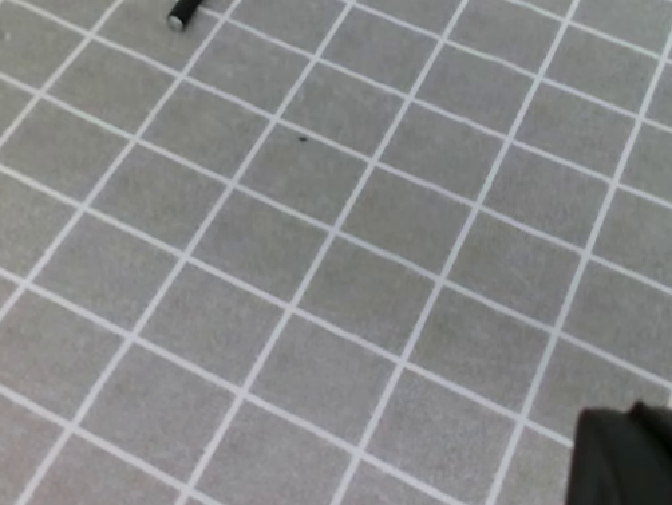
* **the spot at pixel <221, 240> depth estimate:** 35.5 cm.
* **distance from camera to the spot at pixel <560, 425>:** 33.5 cm.
* **the spot at pixel <560, 425> → the spot at pixel <221, 240> length:** 16.1 cm.
* **the spot at pixel <233, 440> z distance from camera:** 31.7 cm.
